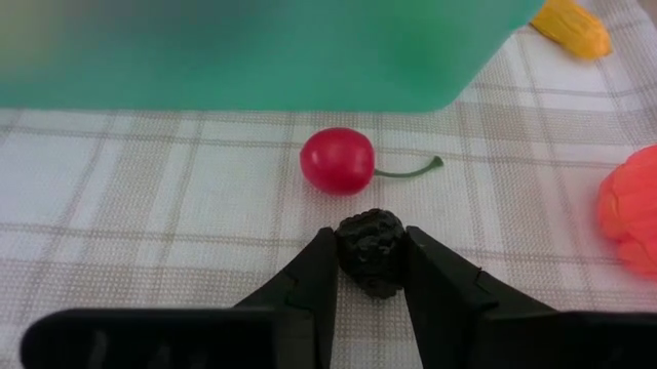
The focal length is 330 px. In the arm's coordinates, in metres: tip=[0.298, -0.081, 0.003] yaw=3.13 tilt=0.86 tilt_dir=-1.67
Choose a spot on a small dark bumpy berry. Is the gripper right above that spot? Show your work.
Small dark bumpy berry: pixel (371, 249)
Going straight down, the gripper lands at: (362, 245)
Offset right in the picture ≈ 0.000 m
Offset up in the picture ≈ -0.005 m
Picture right, in the arm's axes = (cos(yaw), sin(yaw)) = (cos(3.13), sin(3.13)) = (-1.000, 0.012)
Picture up, in the arm's axes = (-sin(yaw), cos(yaw)) = (-0.012, -1.000)
Move = offset right * picture right + offset up * picture up = 0.000 * (-1.000, 0.012) + (-0.005) * (-0.012, -1.000) = (0.000, 0.005) m
Goal = tip + move = (0.298, -0.081) + (0.000, 0.005) = (0.298, -0.076) m
Distance to move = sqrt(0.000^2 + 0.005^2) = 0.005 m
Lined up (within 0.02 m)? 0.005 < 0.02, so yes
